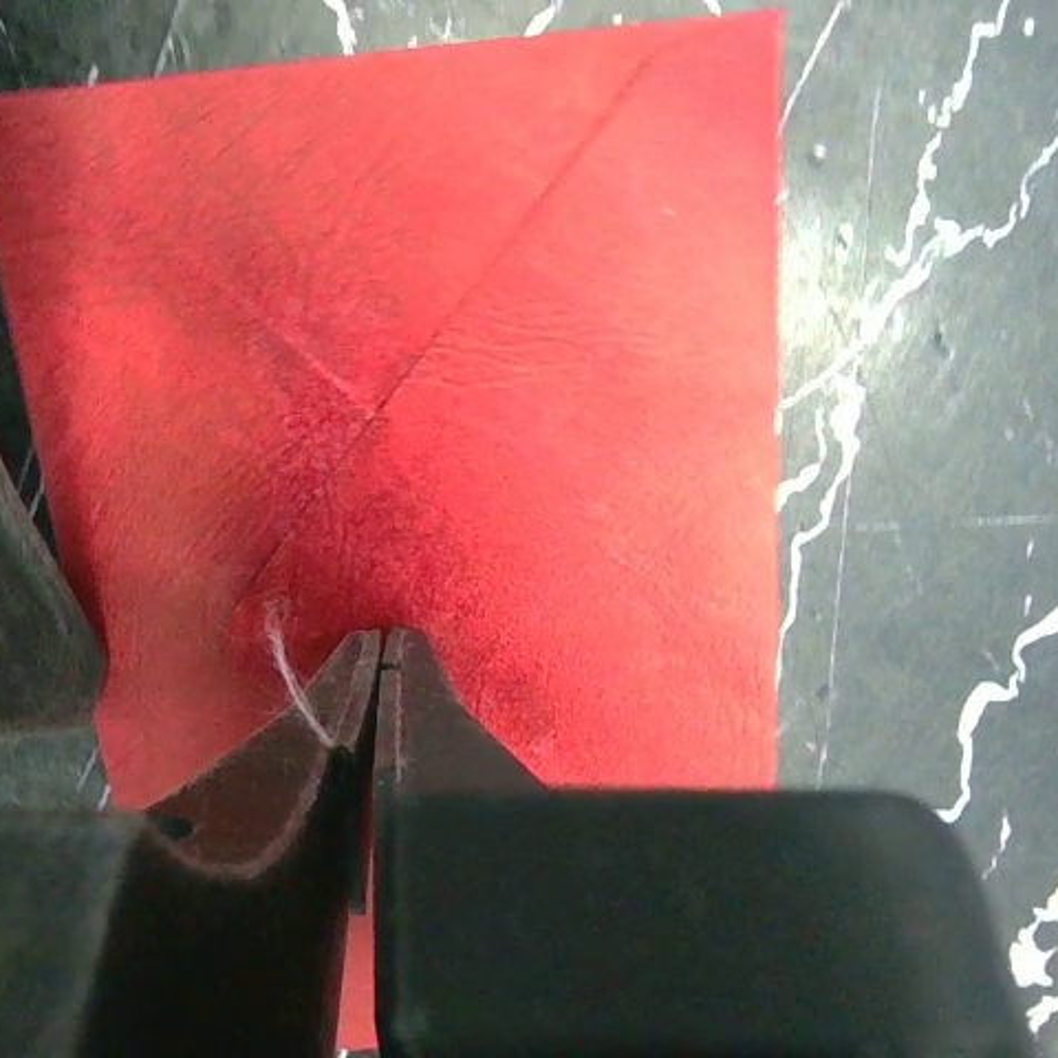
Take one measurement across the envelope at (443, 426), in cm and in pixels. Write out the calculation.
Physical size: about 10.9 cm
Opposite edges: (42, 461), (775, 398)
Size in pixels = sqrt((775 - 42)^2 + (461 - 398)^2) = 736 px
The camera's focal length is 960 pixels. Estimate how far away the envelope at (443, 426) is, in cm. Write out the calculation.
Depth = focal length * physical size / size in pixels = 960 * 10.9 / 736 = 14.2 cm
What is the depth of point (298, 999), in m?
0.077
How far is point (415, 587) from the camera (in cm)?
14.7
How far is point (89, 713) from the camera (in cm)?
14.9
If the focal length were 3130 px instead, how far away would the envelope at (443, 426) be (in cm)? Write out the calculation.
Depth = focal length * physical size / size in pixels = 3130 * 10.9 / 736 = 46.4 cm
